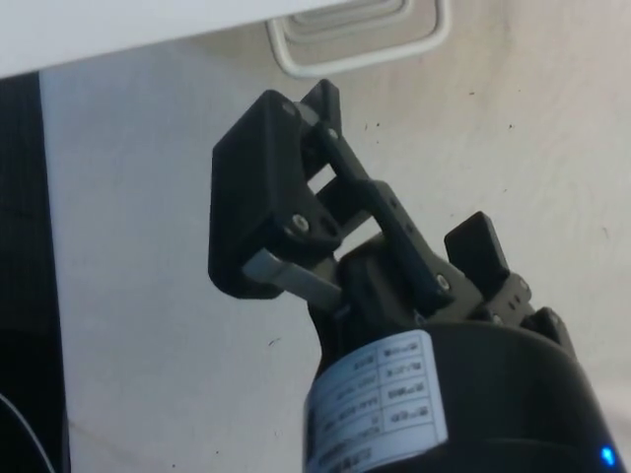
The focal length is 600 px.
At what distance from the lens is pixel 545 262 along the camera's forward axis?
1.956ft

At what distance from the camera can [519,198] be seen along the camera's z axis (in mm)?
568

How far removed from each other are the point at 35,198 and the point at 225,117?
3.396 ft

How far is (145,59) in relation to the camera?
521 mm

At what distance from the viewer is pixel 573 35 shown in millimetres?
504

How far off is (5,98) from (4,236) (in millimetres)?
337

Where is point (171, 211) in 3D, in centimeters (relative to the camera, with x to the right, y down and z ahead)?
(-14.2, -3.5, 58.1)

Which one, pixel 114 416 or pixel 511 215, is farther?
pixel 114 416

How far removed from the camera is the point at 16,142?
1349mm

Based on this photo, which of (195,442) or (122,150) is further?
(195,442)

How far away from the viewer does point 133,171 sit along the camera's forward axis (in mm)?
565

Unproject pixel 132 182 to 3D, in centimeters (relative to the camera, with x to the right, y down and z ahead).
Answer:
(-17.5, -6.1, 56.9)

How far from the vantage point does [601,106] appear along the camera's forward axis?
52.9cm

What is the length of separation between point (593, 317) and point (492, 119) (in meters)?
0.24

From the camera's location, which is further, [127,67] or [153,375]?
[153,375]

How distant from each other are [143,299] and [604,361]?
0.49 m

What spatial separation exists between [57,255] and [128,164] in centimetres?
12.8

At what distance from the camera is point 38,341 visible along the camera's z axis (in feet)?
5.20

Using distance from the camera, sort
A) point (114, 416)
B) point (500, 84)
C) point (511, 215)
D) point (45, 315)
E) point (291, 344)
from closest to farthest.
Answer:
point (500, 84)
point (511, 215)
point (291, 344)
point (114, 416)
point (45, 315)

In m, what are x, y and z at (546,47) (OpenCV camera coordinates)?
(0.193, -0.168, 0.508)

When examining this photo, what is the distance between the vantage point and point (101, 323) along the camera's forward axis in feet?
2.09

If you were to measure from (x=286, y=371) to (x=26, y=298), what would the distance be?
1118 mm

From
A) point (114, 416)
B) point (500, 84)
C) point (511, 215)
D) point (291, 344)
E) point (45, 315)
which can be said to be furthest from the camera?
point (45, 315)
